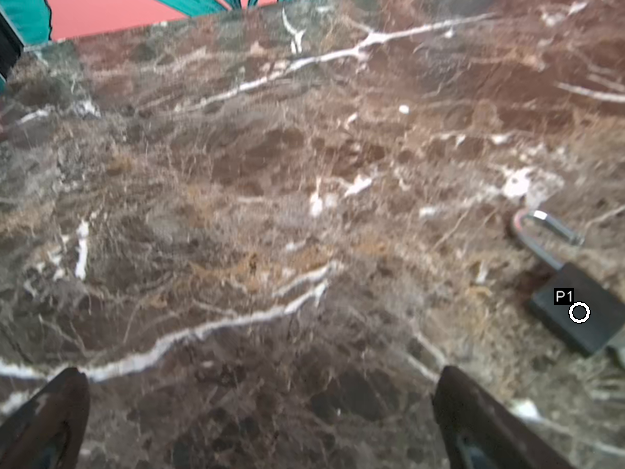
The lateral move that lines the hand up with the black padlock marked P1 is 0.140 m right.
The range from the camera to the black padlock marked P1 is 0.150 m.
